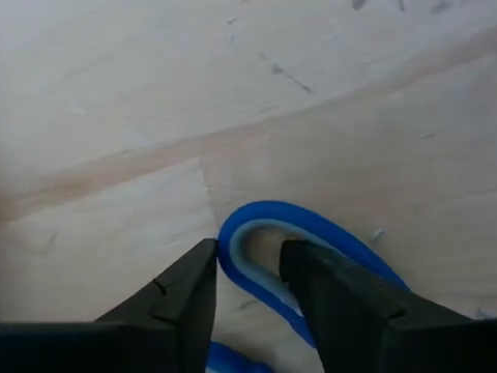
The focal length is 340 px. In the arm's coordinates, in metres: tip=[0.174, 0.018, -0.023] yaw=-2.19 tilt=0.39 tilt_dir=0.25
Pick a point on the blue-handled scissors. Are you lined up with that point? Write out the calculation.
Blue-handled scissors: at (329, 229)
Where the gripper would land: (255, 248)
Error right in the picture ~ 0.023 m
Error up in the picture ~ 0.011 m
Picture right, in the arm's axes = (cos(yaw), sin(yaw)) = (cos(-2.19), sin(-2.19)) = (-0.580, -0.814)
Picture up, in the arm's axes = (-sin(yaw), cos(yaw)) = (0.814, -0.580)
Move = error right * picture right + error up * picture up = 0.023 * (-0.580, -0.814) + 0.011 * (0.814, -0.580) = (-0.004, -0.025) m
Target = tip + move = (0.174, 0.018) + (-0.004, -0.025) = (0.170, -0.007) m
Distance to move = sqrt((-0.004)**2 + (-0.025)**2) = 0.025 m
Lined up (within 0.02 m)? 0.025 >= 0.02, so no
